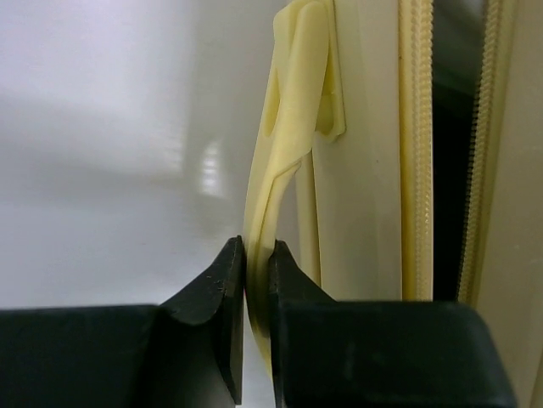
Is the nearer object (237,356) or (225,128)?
(237,356)

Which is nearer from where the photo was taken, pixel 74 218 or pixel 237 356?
pixel 237 356

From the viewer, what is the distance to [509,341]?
126 millimetres

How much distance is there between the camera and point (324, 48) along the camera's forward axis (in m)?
0.115

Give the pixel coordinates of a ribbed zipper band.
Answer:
[414,153]

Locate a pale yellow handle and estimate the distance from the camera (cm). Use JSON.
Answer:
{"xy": [288, 127], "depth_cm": 11.6}

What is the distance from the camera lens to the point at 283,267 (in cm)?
10.6

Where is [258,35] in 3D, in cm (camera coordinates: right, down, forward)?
(-0.9, -8.8, 17.3)

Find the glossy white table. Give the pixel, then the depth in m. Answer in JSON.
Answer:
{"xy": [102, 170], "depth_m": 0.162}

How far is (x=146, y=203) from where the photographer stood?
17.3 cm

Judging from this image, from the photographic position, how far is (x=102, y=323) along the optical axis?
32 mm

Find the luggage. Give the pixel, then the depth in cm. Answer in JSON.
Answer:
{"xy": [369, 170], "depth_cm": 11.3}

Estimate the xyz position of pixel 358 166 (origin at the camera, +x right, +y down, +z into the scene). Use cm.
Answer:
(3.0, -1.4, 11.9)

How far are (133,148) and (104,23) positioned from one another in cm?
5.6

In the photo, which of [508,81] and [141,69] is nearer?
[508,81]

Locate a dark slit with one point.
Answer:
(450, 170)

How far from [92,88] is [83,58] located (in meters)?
0.013

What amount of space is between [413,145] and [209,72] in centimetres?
11.7

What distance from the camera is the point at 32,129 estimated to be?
147 mm

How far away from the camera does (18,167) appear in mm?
149

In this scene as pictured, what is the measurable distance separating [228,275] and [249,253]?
2.2 centimetres

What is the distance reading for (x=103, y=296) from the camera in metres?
0.176
